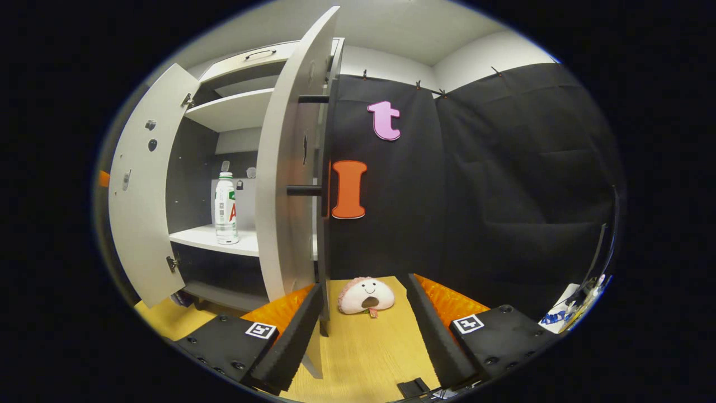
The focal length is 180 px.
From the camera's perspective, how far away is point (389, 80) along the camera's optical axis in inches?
37.30

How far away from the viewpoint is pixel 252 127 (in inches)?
23.30

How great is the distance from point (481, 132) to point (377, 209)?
2.498 feet

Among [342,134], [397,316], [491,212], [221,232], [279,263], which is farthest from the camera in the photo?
[342,134]

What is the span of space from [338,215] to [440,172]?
65.9 centimetres

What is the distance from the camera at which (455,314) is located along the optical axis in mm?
74

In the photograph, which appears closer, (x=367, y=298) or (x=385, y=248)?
(x=367, y=298)

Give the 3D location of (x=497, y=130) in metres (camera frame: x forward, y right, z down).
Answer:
(0.628, 0.706, -0.433)

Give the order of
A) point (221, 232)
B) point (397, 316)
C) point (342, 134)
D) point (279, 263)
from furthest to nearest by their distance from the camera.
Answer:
point (342, 134) > point (397, 316) > point (221, 232) > point (279, 263)

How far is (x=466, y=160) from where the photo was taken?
32.92 inches

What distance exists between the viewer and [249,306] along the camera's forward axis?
0.36 m

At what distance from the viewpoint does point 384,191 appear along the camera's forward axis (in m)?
0.91

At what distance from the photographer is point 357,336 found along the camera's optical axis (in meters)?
0.44

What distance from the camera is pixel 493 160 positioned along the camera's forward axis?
2.253ft

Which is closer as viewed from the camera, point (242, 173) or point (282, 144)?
point (282, 144)

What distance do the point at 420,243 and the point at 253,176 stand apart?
92.9 cm

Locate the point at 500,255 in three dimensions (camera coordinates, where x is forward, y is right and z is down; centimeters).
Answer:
(62.4, 67.9, 26.8)

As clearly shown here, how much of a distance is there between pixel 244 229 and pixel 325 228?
0.40 metres

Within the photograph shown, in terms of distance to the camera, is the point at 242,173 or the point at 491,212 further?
the point at 491,212

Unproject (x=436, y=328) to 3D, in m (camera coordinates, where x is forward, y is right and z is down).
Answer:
(0.066, 0.041, 0.072)

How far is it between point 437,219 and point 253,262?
99.9cm

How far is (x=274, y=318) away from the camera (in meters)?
0.08

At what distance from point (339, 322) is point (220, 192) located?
612 millimetres
